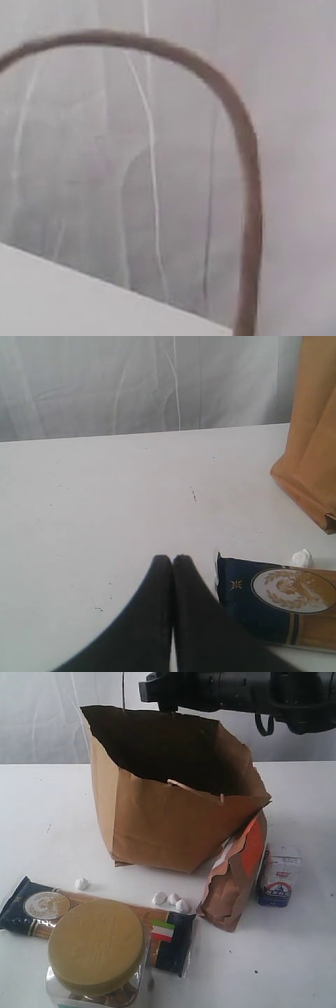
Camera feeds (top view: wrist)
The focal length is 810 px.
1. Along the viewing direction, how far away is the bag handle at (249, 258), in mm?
664
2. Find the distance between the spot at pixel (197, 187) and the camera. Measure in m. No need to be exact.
0.66
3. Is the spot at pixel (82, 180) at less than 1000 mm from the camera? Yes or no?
yes
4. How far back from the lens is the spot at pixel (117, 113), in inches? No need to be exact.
26
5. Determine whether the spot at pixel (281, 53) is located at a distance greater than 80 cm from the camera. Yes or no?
no
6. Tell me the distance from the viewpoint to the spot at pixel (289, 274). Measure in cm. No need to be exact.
64
